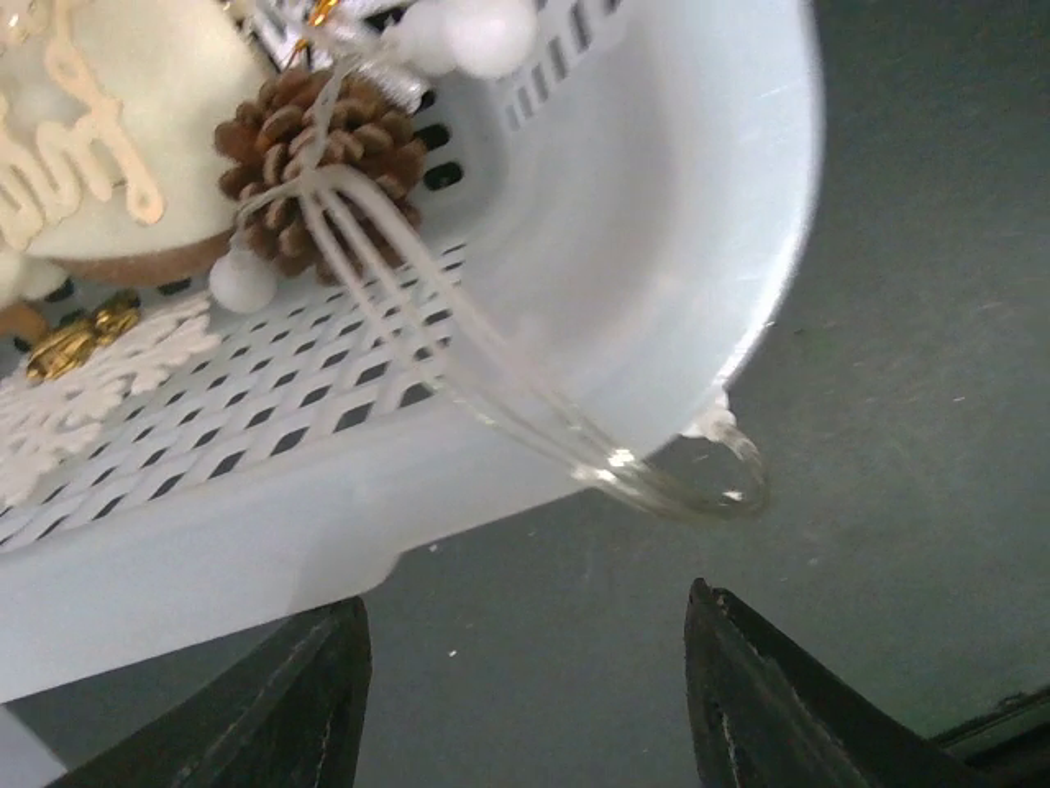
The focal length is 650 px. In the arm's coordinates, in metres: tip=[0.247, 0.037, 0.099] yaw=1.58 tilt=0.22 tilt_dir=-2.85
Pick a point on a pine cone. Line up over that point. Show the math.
Pine cone: at (373, 138)
Where the gripper would land: (553, 437)
Offset right in the picture ≈ -0.034 m
Offset up in the picture ≈ 0.074 m
Picture right, in the arm's axes = (cos(yaw), sin(yaw)) = (cos(1.58), sin(1.58)) = (-0.009, 1.000)
Picture up, in the arm's axes = (-sin(yaw), cos(yaw)) = (-1.000, -0.009)
Move = offset right × picture right + offset up × picture up = -0.034 × (-0.009, 1.000) + 0.074 × (-1.000, -0.009) = (-0.074, -0.035) m
Goal = tip + move = (0.247, 0.037) + (-0.074, -0.035) = (0.173, 0.002) m
Distance to move = √((-0.074)² + (-0.035)²) = 0.082 m
Lined up to begin with (within 0.02 m)? 0.082 ≥ 0.02, so no
